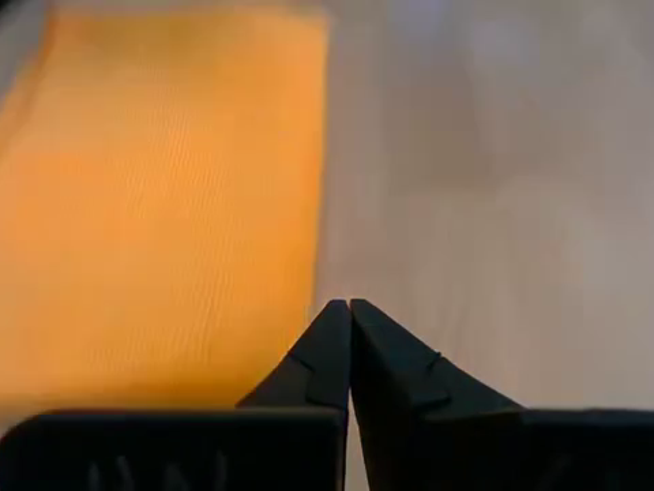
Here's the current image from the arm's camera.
point (641, 104) depth from viewpoint (centimeters)	21.5
point (116, 248) depth from viewpoint (centimeters)	14.6
point (160, 55) depth from viewpoint (centimeters)	19.4
point (512, 352) depth from viewpoint (centimeters)	14.5
point (359, 85) depth from viewpoint (centimeters)	21.8
point (237, 392) depth from viewpoint (centimeters)	12.6
3D dist point (555, 115) to point (160, 55) (centimeters)	18.3
